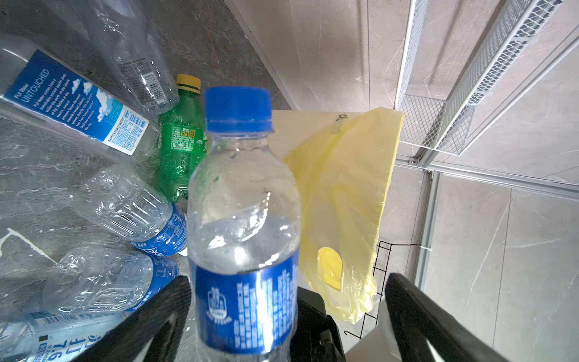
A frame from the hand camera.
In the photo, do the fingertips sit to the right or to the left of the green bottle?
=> right
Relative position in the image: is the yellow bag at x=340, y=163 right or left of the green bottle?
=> right
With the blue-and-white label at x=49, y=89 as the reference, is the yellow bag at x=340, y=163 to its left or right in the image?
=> right
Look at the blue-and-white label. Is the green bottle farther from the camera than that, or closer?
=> farther
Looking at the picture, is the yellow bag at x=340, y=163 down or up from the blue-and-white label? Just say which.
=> down
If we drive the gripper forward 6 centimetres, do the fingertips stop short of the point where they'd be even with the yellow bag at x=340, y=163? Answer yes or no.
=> yes
